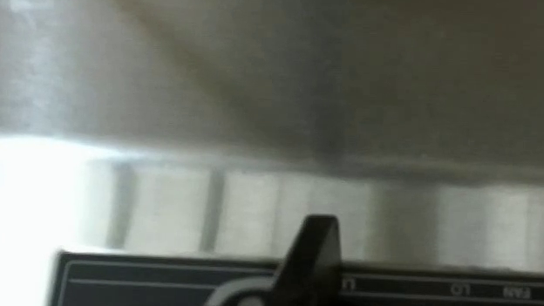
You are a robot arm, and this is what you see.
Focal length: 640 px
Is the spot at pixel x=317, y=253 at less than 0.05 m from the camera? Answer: No
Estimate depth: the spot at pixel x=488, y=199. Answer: 0.161 m
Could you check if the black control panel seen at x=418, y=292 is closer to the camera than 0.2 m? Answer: Yes
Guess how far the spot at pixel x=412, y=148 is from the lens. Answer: 0.160 m
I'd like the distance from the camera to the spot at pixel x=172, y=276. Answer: 0.161 m
